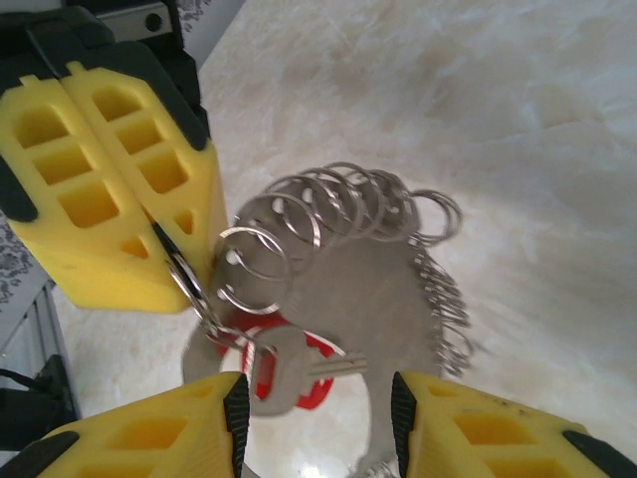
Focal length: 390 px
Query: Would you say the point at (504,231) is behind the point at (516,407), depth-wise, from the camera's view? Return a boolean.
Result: true
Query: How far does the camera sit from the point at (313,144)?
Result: Roughly 15.3 inches from the viewpoint.
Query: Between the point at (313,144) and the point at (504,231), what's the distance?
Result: They're about 8.4 inches apart.
